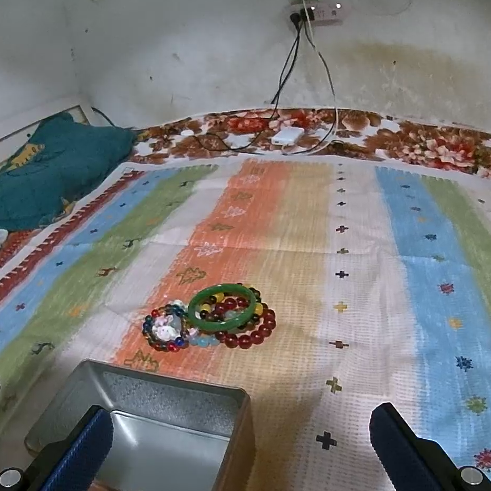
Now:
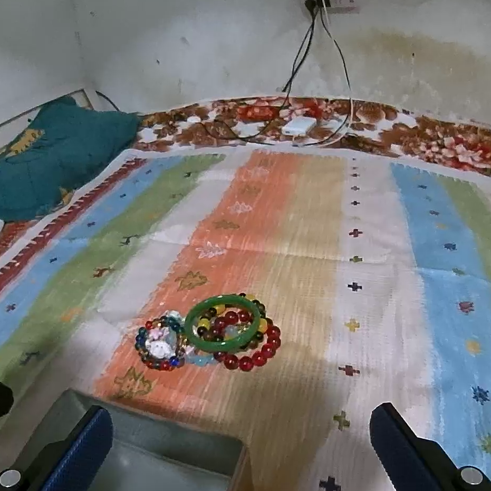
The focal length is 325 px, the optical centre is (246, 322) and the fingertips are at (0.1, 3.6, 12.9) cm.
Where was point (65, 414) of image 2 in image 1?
[77, 390]
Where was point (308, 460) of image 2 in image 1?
[305, 419]
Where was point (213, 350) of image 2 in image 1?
[214, 330]
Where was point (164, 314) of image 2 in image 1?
[168, 303]
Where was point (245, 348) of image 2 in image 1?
[243, 328]
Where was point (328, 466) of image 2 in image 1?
[323, 423]
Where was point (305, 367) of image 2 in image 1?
[297, 343]
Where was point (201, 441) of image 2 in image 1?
[204, 407]
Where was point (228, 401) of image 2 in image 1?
[229, 375]
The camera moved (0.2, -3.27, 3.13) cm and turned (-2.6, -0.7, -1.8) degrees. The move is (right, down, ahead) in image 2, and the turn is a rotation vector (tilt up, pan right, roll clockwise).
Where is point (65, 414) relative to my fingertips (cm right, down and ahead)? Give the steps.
Same point in image 1: (77, 390)
Lens distortion: too large to triangulate
Depth by eye: about 20.6 cm
Right of the camera: about -13.4 cm
Down from the camera: about 6.8 cm
From the fingertips = (right, down, depth) - fingertips = (-13.4, 6.8, 20.6) - (0.1, 3.6, 12.9) = (-13.5, 3.2, 7.7) cm
Between the fingers? no
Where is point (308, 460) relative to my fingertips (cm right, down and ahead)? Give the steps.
Same point in image 1: (305, 419)
Lens distortion: too large to triangulate
Depth by eye: about 22.0 cm
Right of the camera: about 4.6 cm
Down from the camera: about 10.1 cm
From the fingertips = (right, down, depth) - fingertips = (4.6, 10.1, 22.0) - (0.1, 3.6, 12.9) = (4.5, 6.5, 9.1) cm
Between the fingers? no
